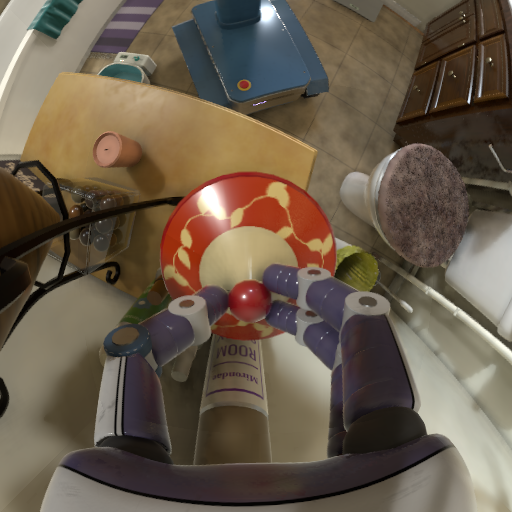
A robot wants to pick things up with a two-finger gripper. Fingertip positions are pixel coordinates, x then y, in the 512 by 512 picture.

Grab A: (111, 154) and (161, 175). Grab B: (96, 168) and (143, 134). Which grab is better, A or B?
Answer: B

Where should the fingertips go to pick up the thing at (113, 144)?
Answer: [[113, 175], [126, 127]]

